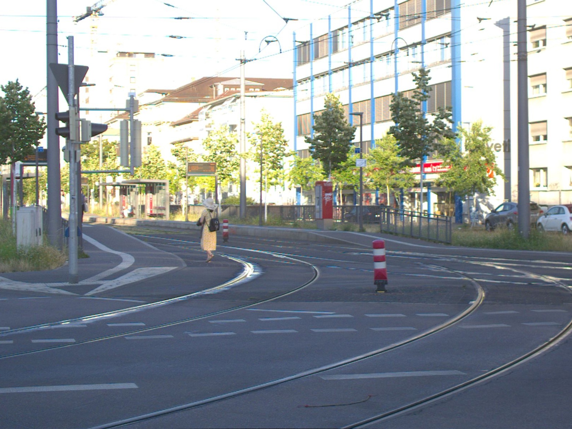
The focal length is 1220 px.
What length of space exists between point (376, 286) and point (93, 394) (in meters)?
11.5

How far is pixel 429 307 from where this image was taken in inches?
657

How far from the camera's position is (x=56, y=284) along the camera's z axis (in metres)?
21.6

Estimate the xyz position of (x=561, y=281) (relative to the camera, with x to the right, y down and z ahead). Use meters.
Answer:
(4.77, 1.15, 21.34)

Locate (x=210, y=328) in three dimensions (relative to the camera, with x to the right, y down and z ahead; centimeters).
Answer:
(-89, 133, 1443)

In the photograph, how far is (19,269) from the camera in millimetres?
26461

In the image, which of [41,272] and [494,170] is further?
[494,170]

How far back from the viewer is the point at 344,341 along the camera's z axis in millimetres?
12972

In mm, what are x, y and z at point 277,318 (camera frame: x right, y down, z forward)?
(-104, 1300, 15371)

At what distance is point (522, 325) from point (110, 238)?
91.6 ft

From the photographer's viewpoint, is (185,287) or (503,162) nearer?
(185,287)

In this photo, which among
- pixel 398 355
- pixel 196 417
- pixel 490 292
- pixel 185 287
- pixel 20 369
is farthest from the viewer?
pixel 185 287

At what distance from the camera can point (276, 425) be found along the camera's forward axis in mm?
8321

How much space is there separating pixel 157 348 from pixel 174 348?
0.19 meters

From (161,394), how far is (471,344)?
13.8ft

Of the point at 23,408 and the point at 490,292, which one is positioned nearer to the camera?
the point at 23,408

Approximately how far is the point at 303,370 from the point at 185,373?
3.60ft

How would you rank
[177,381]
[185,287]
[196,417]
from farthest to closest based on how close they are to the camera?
1. [185,287]
2. [177,381]
3. [196,417]

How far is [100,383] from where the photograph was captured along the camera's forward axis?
10.2 metres

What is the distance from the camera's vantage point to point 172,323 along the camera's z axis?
1507 cm

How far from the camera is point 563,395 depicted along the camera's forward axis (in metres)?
9.31

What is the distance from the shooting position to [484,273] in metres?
24.2

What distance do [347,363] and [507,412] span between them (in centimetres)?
285
